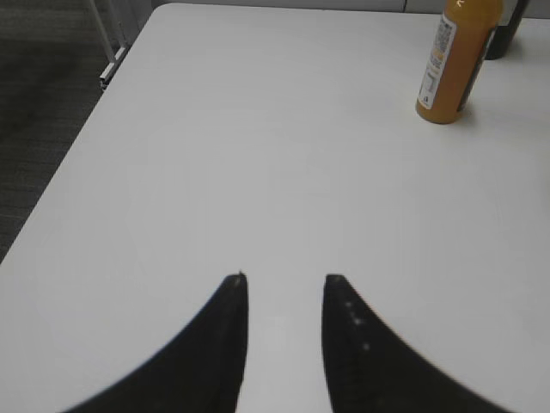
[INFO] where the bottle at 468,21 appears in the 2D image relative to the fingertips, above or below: above
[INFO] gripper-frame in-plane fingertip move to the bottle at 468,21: right: 178 millimetres and up: 85 millimetres
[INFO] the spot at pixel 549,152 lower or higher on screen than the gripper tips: higher
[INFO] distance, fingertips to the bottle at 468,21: 391 millimetres
